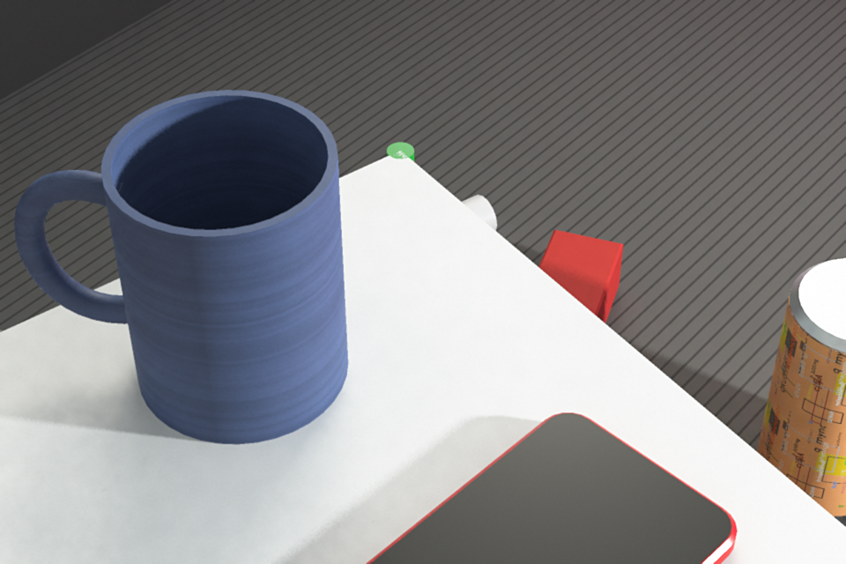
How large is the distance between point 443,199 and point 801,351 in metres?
0.214

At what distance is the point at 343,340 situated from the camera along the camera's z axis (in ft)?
1.790

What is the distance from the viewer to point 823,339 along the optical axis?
73.2 centimetres

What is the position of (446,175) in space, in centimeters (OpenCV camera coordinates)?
(1.5, -6.7, 101.1)

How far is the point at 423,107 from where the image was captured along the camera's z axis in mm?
1063

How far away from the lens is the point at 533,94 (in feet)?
3.522

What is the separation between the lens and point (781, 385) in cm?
77.4

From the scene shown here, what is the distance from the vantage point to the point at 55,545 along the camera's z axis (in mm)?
506

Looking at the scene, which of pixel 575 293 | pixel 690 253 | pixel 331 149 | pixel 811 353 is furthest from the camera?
pixel 690 253

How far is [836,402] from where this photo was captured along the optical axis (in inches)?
29.49

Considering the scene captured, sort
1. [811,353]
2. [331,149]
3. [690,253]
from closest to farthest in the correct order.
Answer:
[331,149]
[811,353]
[690,253]

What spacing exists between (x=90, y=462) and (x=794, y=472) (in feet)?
1.291

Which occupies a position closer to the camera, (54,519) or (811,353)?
(54,519)

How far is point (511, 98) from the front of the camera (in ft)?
3.513

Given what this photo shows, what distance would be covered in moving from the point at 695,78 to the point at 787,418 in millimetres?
370

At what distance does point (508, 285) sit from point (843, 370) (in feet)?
0.713

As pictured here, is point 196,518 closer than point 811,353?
Yes

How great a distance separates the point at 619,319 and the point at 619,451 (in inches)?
15.57

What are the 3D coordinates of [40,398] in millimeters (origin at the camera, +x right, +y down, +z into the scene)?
(-131, 40, 553)

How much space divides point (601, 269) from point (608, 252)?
1.5cm

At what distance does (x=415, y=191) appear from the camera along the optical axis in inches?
24.97

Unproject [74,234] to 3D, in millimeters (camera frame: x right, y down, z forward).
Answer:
(-210, -28, 970)
